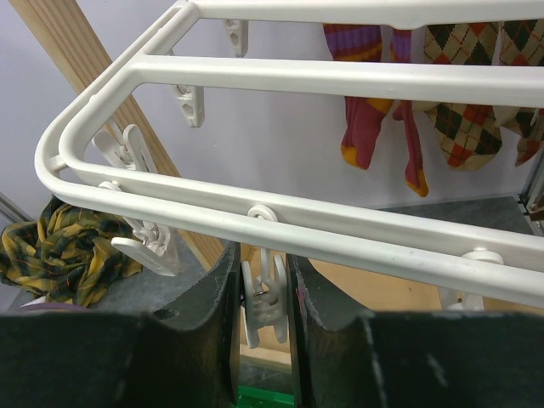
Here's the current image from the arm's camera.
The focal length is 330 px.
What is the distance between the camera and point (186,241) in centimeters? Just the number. 47.4
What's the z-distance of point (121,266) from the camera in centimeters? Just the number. 72.8
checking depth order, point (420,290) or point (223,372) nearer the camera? point (223,372)
